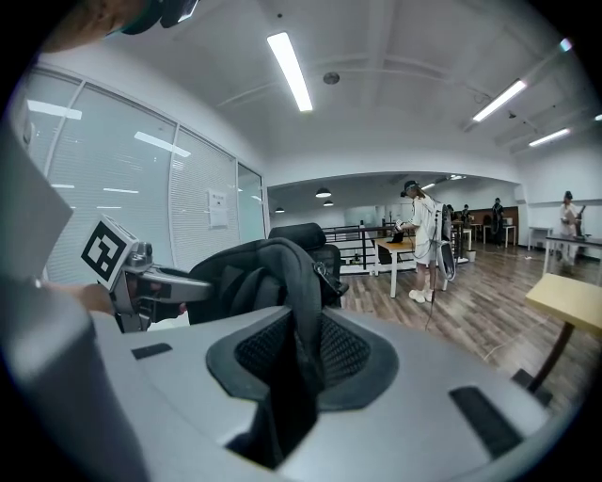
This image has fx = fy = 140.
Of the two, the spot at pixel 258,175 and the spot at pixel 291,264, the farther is the spot at pixel 258,175.
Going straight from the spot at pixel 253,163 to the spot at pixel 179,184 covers 1.71 meters.
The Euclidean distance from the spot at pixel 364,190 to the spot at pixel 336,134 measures 2.35 meters.
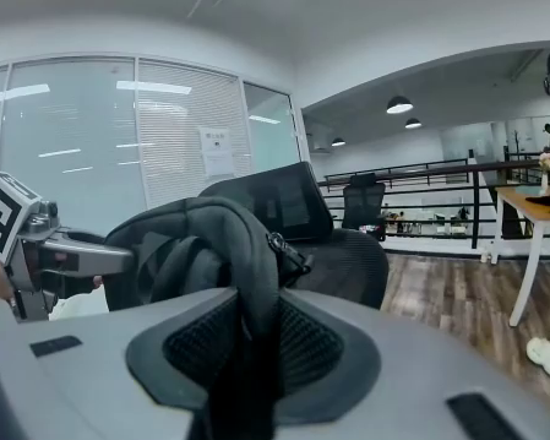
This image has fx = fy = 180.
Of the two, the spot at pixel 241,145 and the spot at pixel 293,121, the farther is the spot at pixel 293,121.
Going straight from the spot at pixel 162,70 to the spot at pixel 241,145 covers 1.06 meters.
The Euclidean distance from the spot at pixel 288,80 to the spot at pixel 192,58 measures 1.46 meters.
